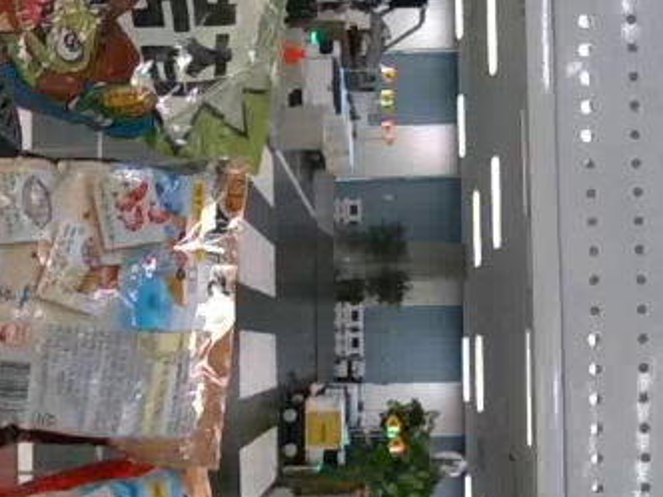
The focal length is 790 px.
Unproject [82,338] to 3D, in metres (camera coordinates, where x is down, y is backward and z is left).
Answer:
(0.045, -0.387, 0.123)

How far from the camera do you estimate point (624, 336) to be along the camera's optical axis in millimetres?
424

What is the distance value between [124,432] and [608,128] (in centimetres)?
30.8

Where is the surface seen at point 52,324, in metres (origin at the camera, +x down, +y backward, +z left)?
(0.037, -0.381, 0.136)

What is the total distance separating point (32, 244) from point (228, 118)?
0.432 feet

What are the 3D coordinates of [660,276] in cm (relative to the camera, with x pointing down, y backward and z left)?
(1.6, -42.8, -17.8)

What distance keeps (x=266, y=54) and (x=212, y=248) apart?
0.385 ft

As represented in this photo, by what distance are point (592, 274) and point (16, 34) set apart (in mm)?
323

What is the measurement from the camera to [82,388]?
1.274 feet

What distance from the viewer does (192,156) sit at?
0.444 meters

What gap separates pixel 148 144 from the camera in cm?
44.6

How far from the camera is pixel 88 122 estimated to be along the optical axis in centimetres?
42.9

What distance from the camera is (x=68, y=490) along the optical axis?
38.2cm

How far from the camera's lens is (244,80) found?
449mm

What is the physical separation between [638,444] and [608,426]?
18 mm

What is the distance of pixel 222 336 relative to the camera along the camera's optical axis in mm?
420

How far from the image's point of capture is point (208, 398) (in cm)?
41.3

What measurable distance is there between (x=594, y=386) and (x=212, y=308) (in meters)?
0.209
